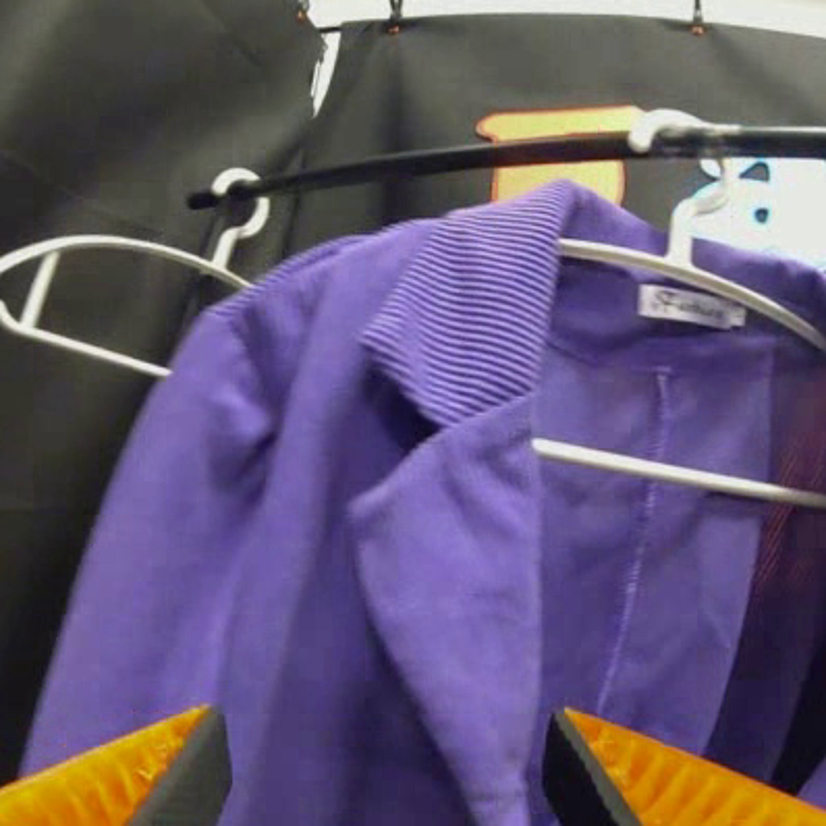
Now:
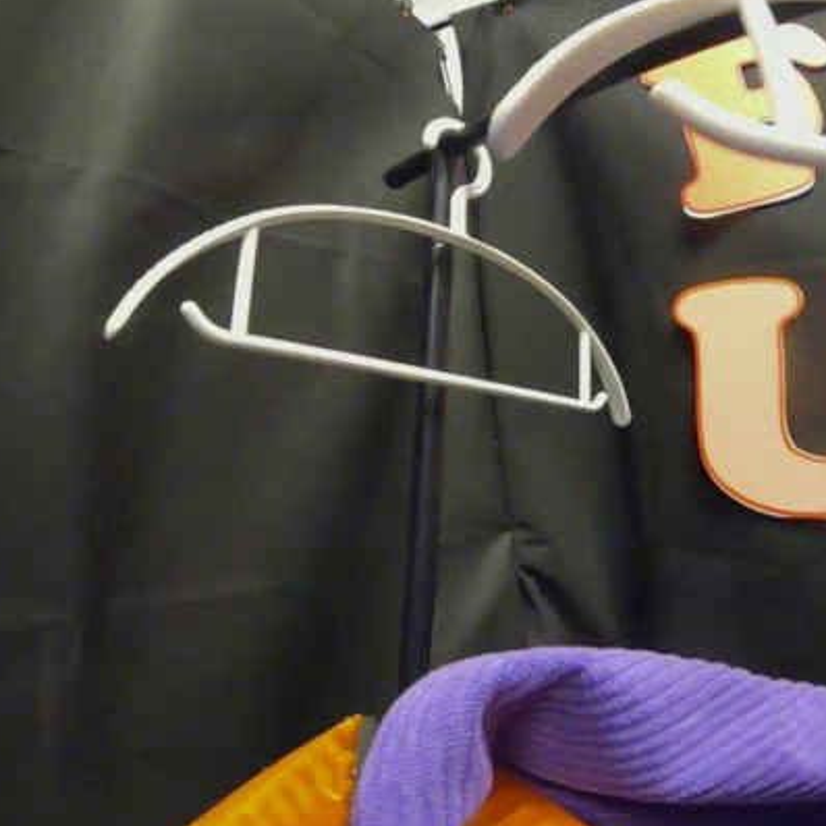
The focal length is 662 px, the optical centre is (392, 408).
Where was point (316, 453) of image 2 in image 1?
[87, 406]
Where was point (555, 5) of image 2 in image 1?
[434, 39]
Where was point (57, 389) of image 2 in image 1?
out of view
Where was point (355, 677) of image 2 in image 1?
hidden
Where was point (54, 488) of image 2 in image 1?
out of view
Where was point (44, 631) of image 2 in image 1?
out of view
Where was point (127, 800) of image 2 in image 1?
out of view
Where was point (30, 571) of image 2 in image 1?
out of view
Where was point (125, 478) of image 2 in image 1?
out of view
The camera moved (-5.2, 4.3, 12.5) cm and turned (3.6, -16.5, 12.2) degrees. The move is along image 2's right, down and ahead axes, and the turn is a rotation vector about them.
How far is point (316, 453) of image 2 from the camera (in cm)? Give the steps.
Match in image 1: (87, 406)
Lens distortion: too large to triangulate
Estimated depth ≈ 64.3 cm
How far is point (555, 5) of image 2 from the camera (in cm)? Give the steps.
Match in image 1: (434, 39)
Lens distortion: too large to triangulate
Estimated depth ≈ 85.7 cm
